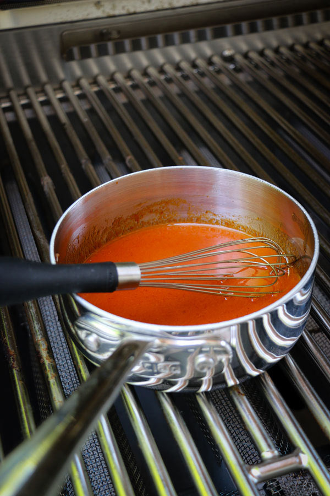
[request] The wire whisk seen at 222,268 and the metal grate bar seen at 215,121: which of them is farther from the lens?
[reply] the metal grate bar
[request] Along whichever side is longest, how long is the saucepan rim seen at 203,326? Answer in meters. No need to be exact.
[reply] 0.17 m
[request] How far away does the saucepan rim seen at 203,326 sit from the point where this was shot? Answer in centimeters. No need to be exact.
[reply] 47 cm
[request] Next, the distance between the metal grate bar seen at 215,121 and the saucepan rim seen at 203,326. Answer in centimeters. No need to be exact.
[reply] 43 cm
